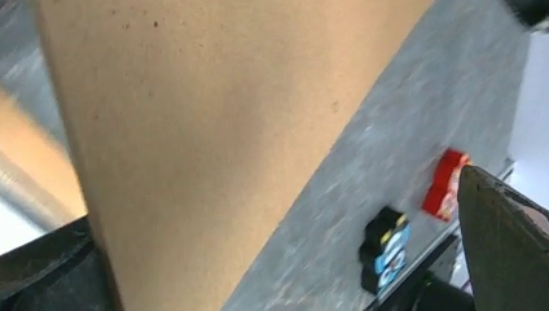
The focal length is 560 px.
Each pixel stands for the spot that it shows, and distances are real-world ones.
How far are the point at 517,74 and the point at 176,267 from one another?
0.662 meters

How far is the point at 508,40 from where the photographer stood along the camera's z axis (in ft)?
1.990

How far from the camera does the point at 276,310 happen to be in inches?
15.59

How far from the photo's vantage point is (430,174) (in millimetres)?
544

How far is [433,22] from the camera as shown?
44.0 cm

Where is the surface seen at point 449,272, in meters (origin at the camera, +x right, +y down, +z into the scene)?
(0.215, 0.143, 0.681)

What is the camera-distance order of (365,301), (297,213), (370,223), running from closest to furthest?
(297,213) → (370,223) → (365,301)

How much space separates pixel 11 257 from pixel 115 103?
0.029 meters

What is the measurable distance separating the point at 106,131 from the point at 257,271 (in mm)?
276

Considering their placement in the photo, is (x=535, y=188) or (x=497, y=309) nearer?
(x=497, y=309)

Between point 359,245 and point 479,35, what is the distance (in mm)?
242

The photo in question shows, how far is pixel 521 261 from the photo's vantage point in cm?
9.7

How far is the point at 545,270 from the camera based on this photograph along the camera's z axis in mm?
86

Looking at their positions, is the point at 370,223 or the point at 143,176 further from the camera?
the point at 370,223

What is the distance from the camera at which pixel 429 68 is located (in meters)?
0.462

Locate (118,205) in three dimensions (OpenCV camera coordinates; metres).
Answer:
(-0.027, 0.008, 0.101)

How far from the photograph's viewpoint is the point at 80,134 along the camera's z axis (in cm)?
8.8

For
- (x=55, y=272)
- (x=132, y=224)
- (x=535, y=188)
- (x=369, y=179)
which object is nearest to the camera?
(x=55, y=272)

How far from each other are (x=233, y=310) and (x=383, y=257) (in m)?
0.164

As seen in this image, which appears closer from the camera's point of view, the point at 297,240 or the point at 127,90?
the point at 127,90

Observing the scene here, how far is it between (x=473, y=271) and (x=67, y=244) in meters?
0.087

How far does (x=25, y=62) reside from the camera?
0.651ft

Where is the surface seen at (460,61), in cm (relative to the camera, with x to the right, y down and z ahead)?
(17.6, -8.9, 51.2)
